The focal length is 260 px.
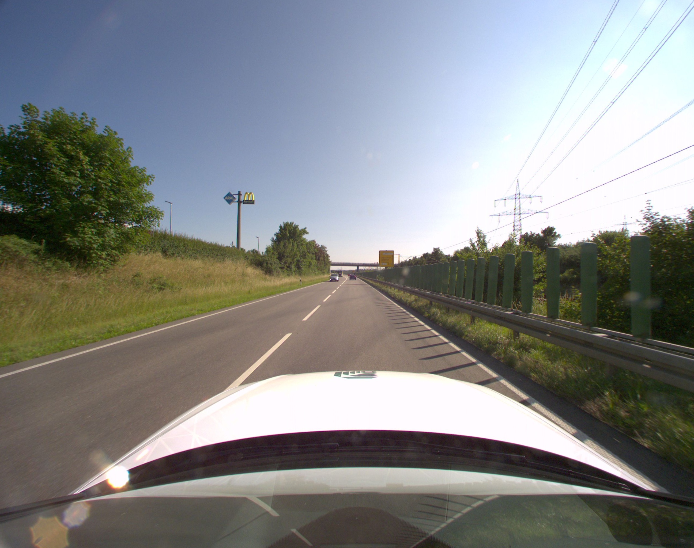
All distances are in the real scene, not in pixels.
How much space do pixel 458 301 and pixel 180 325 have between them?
27.0ft

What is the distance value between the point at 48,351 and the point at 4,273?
228 inches

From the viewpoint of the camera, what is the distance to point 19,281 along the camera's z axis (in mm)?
8378

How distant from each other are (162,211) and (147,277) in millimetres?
3814

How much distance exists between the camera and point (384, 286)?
26.4m

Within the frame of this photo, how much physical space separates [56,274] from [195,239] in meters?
14.9

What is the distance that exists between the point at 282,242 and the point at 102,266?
94.4ft

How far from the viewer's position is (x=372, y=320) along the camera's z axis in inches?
327

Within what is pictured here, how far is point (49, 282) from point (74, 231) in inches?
108

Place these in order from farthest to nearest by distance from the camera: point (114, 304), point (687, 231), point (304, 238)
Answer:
point (304, 238) > point (114, 304) > point (687, 231)

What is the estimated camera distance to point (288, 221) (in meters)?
49.3

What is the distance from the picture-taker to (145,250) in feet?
58.5

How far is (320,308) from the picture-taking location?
1135cm

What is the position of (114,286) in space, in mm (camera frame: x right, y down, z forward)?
(-10310, 623, 11268)

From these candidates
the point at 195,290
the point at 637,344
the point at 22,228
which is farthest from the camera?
the point at 195,290

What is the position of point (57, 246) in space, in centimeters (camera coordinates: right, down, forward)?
(-1241, -107, 1096)

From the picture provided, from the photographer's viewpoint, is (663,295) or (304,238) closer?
(663,295)

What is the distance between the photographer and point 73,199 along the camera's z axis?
10704 mm

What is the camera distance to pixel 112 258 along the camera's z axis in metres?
13.1

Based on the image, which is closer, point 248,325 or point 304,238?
point 248,325

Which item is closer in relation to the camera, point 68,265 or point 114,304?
point 114,304

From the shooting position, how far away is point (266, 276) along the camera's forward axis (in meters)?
31.1

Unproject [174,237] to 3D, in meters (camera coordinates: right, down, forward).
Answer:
(-14.42, -2.82, 21.15)
